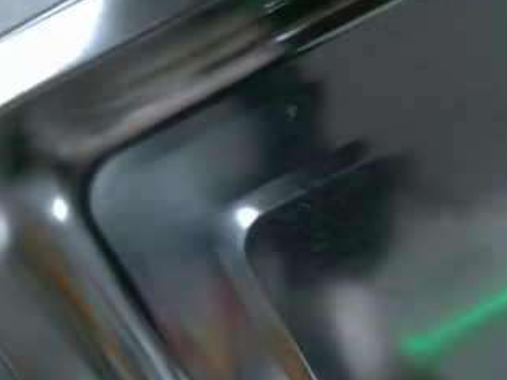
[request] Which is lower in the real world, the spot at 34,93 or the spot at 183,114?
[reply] the spot at 183,114
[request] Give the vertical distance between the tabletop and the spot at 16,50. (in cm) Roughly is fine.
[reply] 3 centimeters
